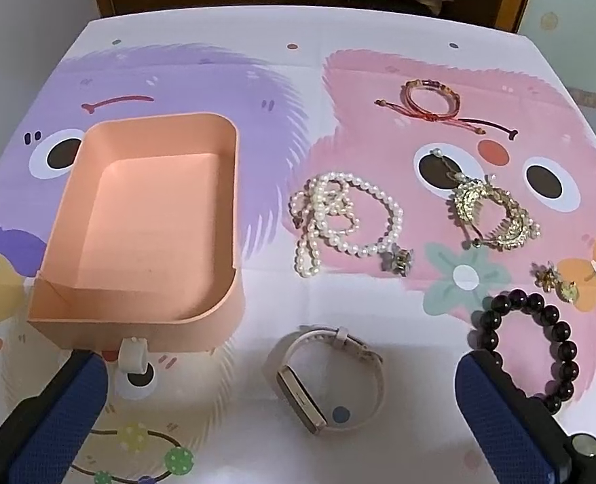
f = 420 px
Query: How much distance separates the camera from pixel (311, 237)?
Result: roughly 11.7 in
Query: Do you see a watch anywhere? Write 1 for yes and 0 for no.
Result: 1
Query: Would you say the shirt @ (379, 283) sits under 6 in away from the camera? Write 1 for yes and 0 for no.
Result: shirt not visible
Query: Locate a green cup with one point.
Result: not found
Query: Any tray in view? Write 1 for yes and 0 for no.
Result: 1
